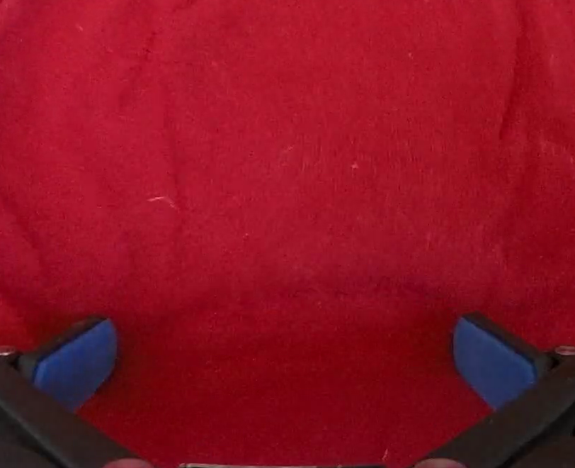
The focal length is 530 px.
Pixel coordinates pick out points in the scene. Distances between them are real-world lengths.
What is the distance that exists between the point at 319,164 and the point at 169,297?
58 millimetres

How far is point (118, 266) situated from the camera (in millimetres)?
143

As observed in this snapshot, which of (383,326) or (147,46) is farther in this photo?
(147,46)

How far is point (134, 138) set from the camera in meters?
0.159

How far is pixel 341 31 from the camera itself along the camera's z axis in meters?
0.181

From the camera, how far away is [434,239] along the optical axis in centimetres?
14.9

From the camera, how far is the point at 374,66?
0.571ft

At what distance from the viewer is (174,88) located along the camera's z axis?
0.553ft

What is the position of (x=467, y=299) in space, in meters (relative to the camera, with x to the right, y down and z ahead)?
(0.051, 0.019, 0.145)

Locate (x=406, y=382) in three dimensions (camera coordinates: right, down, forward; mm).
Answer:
(32, 40, 136)

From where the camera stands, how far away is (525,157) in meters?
0.161

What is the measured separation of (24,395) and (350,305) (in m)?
0.088

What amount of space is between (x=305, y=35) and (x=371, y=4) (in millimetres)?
32

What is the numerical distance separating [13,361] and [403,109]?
0.135 meters

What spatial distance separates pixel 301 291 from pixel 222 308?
22 mm

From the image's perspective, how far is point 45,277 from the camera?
0.469 ft

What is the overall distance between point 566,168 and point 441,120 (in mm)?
47

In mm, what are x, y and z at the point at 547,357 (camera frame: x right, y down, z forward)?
(51, 25, 94)

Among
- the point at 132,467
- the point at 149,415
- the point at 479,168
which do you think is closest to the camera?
the point at 132,467

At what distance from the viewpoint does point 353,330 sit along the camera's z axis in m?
0.141

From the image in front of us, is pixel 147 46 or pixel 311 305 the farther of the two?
pixel 147 46

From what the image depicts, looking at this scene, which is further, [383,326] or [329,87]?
[329,87]

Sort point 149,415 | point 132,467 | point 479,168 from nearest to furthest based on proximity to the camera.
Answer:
point 132,467
point 149,415
point 479,168
